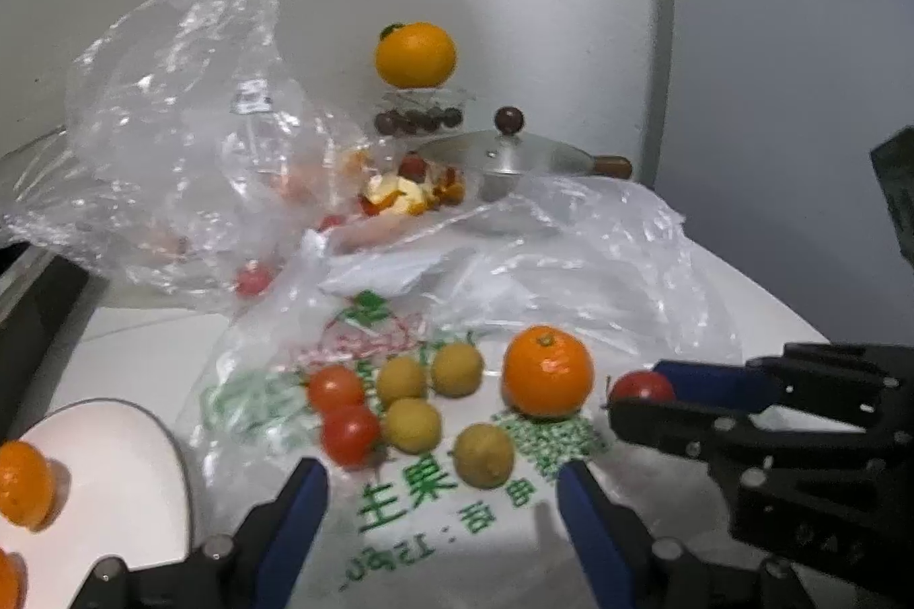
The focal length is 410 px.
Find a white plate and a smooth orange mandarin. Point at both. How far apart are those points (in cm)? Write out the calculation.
White plate: at (114, 457), depth ≈ 15.9 cm
Smooth orange mandarin: at (548, 372), depth ≈ 17.8 cm
Gap in the image plane ≈ 21.9 cm
Depth gap = 17.8 - 15.9 = 1.9 cm
Distance = sqrt(gap in the image plane^2 + depth gap^2) = sqrt(21.9^2 + 1.9^2) = 22.0 cm
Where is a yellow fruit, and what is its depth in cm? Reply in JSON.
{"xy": [413, 56], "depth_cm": 37.0}
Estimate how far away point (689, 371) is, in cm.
14.5
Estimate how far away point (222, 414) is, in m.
0.178
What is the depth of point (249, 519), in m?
0.085
